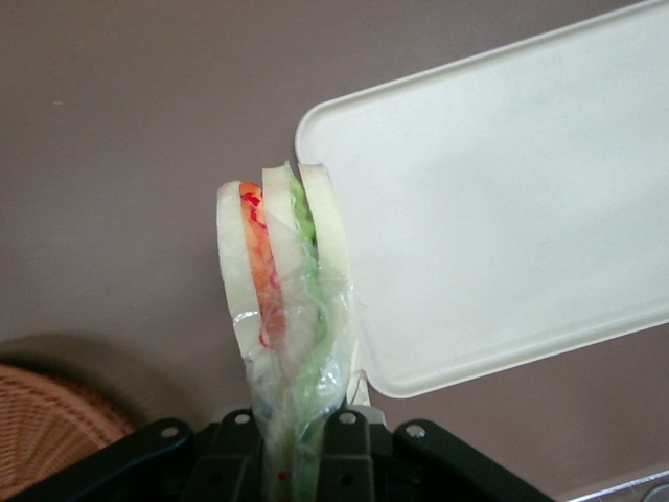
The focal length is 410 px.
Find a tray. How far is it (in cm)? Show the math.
Position in the image: (502, 200)
Opposite edges: (475, 55), (569, 350)
Apparent size = sqrt((569 - 475)^2 + (350 - 55)^2) = 310 px
Actual size ≈ 27.2 cm
Depth = focal length * actual size / apparent size = 410 * 27.2 / 310 = 36.0 cm
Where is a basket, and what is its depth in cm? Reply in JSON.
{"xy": [42, 423], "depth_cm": 36.4}
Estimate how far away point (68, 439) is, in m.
0.366
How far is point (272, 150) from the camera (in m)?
0.345
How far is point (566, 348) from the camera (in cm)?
36.8
